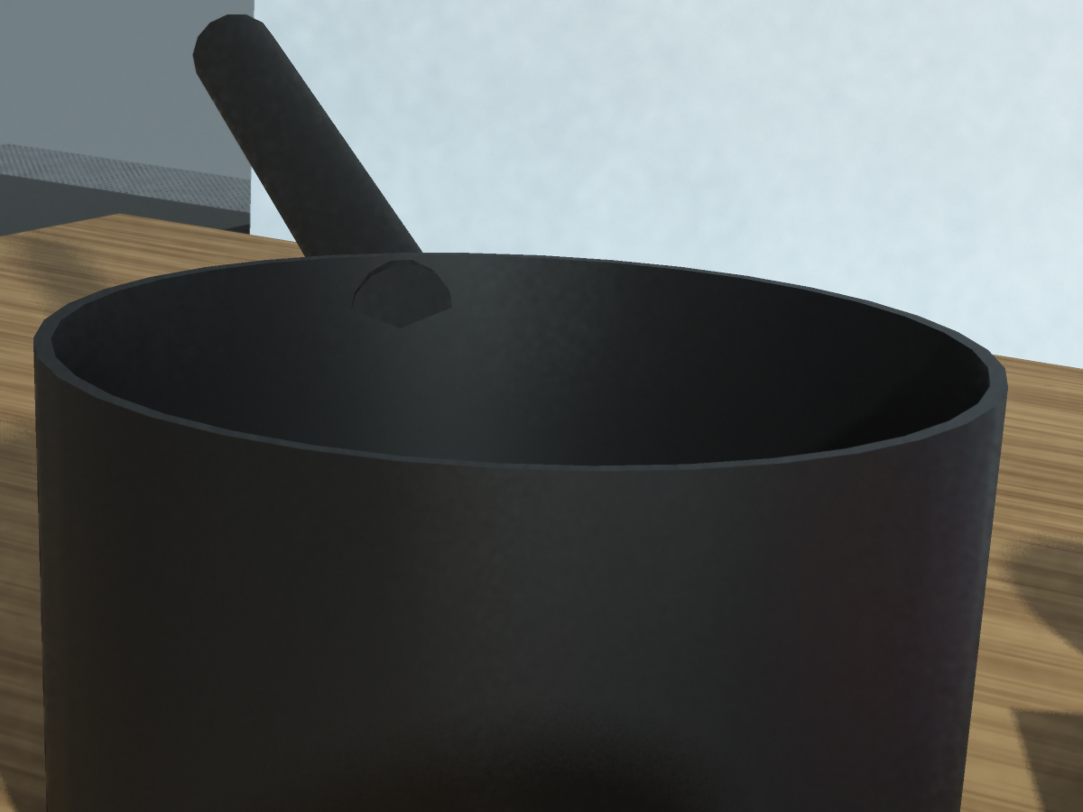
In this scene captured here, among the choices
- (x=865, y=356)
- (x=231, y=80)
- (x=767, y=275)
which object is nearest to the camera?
(x=865, y=356)

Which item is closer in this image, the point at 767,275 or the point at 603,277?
the point at 603,277

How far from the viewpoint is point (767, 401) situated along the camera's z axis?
1.847 ft

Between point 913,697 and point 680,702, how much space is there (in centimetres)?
5.0

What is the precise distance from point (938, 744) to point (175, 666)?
12.8 cm

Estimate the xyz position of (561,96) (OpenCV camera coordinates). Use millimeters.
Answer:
(8, -126, 1140)

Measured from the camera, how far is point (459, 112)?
1.167 m

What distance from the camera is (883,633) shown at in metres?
0.445

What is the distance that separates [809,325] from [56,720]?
17.0cm

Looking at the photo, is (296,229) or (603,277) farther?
(296,229)

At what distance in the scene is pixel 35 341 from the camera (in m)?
0.480

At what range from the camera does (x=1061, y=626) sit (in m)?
0.660

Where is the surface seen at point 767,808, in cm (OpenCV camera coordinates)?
(3.5, 6.3, 43.8)

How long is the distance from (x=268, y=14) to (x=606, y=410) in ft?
2.182

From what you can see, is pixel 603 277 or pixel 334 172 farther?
pixel 334 172

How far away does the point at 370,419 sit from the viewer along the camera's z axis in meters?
0.575

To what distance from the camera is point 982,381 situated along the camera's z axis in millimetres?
497

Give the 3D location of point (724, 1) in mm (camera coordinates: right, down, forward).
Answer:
(71, -158, 1093)

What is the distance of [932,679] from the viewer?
0.461 metres

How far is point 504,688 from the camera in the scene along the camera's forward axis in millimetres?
422

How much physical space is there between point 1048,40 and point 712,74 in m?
0.140

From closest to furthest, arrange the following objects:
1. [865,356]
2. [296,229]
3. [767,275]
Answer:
[865,356], [296,229], [767,275]
